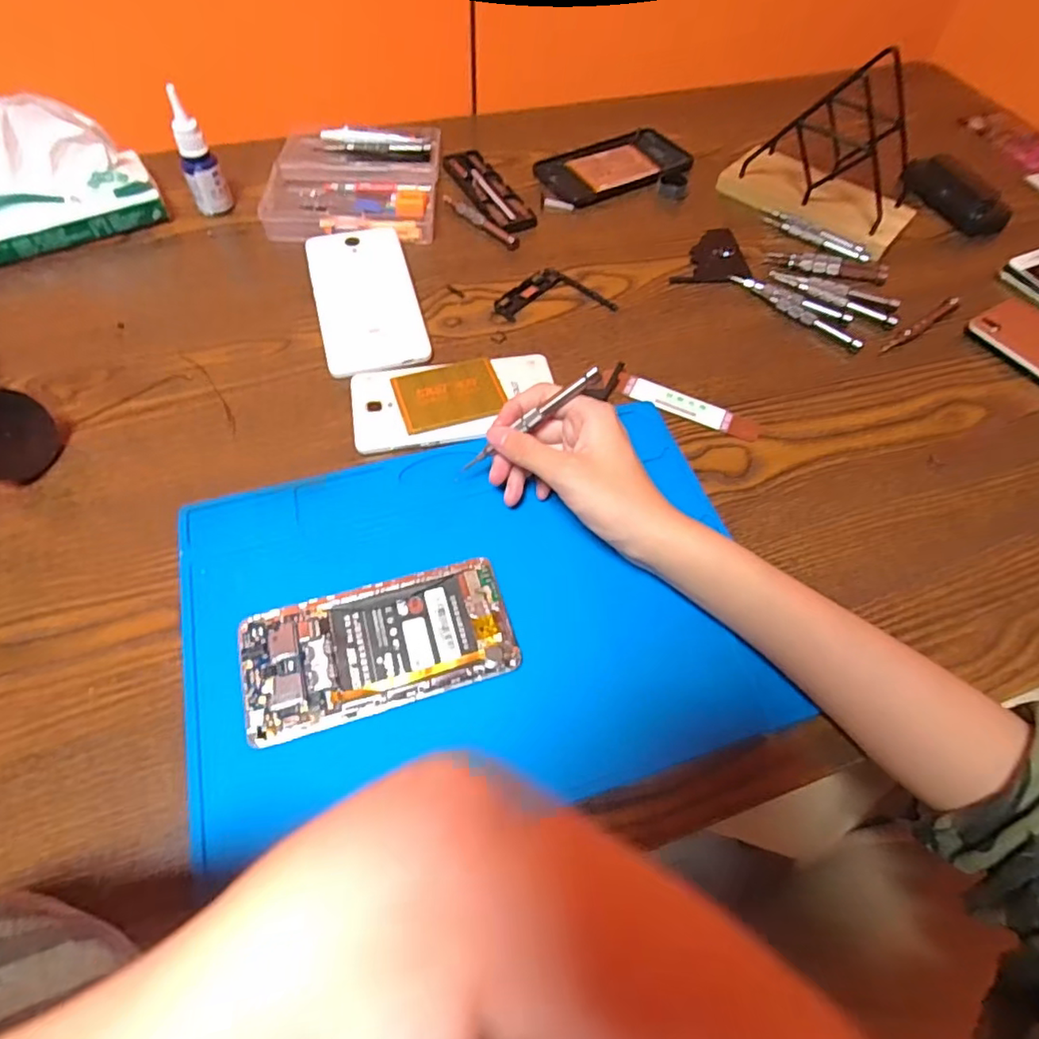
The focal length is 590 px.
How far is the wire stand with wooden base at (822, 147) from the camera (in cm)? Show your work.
Opposite edges: (716, 189), (899, 52)
True size parallel to the image plane ≈ 20.9 cm
Size in the image = sqrt((899 - 716)^2 + (189 - 52)^2) = 229 px
Depth = focal length * true size / size in the image = 590 * 20.9 / 229 = 53.8 cm
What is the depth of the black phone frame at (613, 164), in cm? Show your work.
Opposite edges: (540, 185), (685, 151)
True size parallel to the image plane ≈ 15.0 cm
Size in the image = sqrt((685 - 540)^2 + (185 - 151)^2) = 149 px
Depth = focal length * true size / size in the image = 590 * 15.0 / 149 = 59.4 cm
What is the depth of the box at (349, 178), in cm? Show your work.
Opposite edges: (266, 184), (436, 186)
True size parallel to the image plane ≈ 15.8 cm
Size in the image = sqrt((436 - 266)^2 + (186 - 184)^2) = 170 px
Depth = focal length * true size / size in the image = 590 * 15.8 / 170 = 54.8 cm
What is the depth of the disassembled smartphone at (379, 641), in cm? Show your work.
Opposite edges: (242, 687), (506, 607)
True size parallel to the image plane ≈ 15.0 cm
Size in the image = sqrt((506 - 242)^2 + (687 - 607)^2) = 276 px
Depth = focal length * true size / size in the image = 590 * 15.0 / 276 = 32.1 cm
